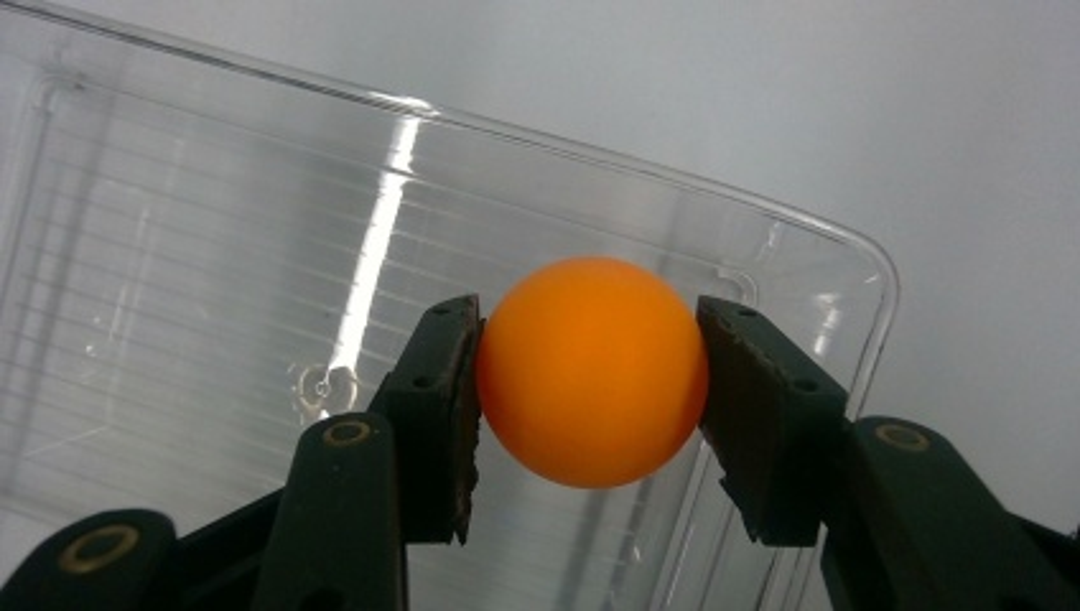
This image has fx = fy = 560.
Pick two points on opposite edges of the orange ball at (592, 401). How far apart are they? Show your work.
Actual span ~ 3.5 cm
Edges: (592, 258), (592, 487)
Apparent span = 487 - 258 = 229 px
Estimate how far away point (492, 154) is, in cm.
18.6
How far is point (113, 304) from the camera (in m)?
0.197
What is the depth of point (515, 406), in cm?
7.9
